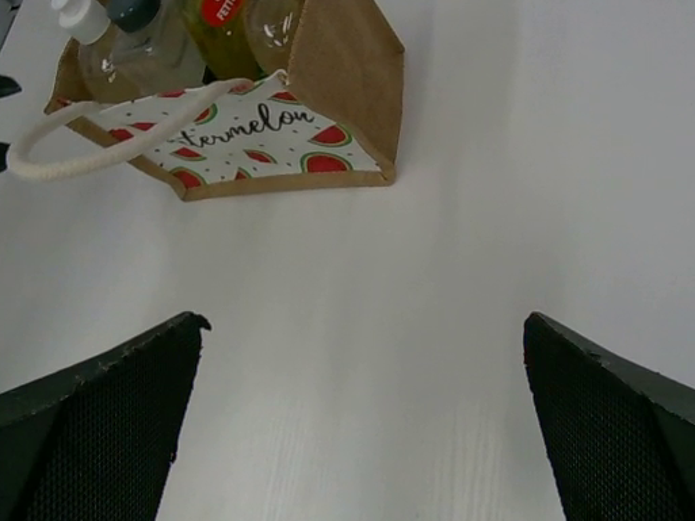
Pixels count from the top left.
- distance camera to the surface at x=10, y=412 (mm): 81
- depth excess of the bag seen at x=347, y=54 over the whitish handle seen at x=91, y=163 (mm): 95
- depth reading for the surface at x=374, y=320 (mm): 399
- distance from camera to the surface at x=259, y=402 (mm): 417
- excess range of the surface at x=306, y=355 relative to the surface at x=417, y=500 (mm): 67
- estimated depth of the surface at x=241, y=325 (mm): 447
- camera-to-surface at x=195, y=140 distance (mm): 411
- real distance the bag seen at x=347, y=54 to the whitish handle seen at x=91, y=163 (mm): 190
